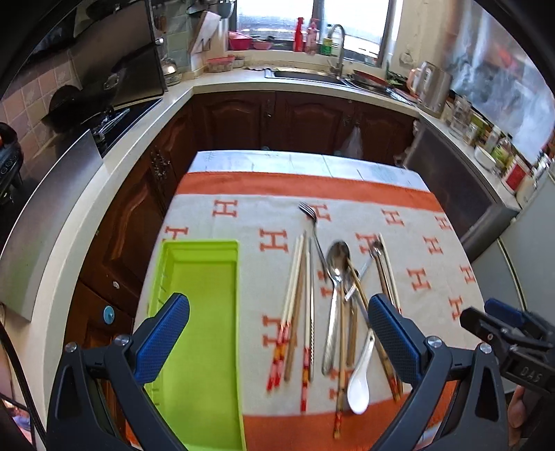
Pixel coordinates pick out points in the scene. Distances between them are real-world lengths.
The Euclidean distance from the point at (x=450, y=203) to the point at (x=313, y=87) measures 77 cm.
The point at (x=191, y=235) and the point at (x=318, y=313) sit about 25 cm from each other.
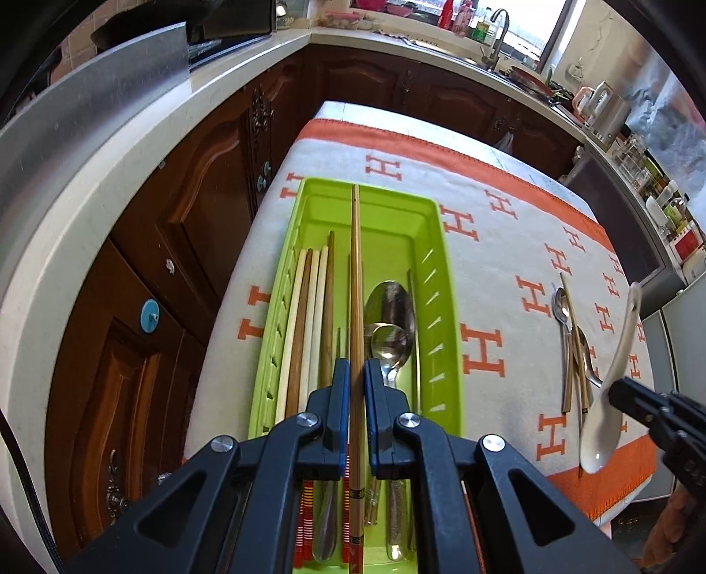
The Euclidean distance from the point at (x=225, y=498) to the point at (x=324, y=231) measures 22 cm.
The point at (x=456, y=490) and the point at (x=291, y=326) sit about 15 cm from each other.
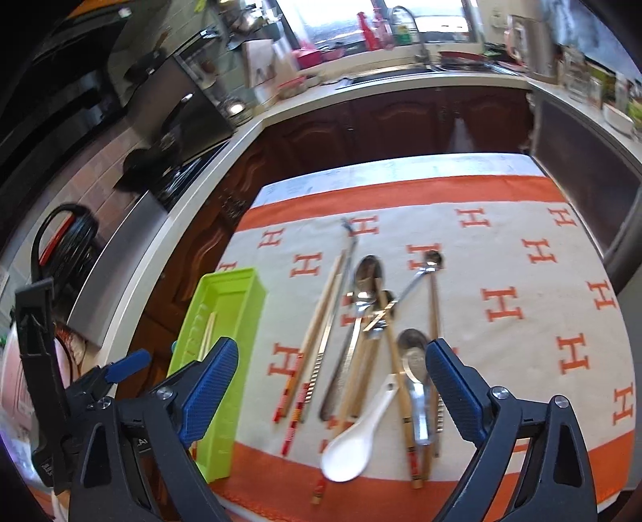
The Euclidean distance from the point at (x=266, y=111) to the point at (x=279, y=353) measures 107 cm.
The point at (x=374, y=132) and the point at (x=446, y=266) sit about 75 cm from each other.
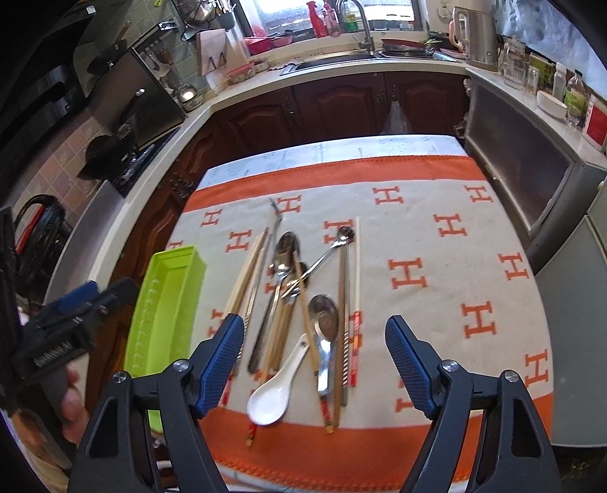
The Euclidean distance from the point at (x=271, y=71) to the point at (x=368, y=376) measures 129 cm.
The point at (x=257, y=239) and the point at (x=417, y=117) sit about 88 cm from each other.
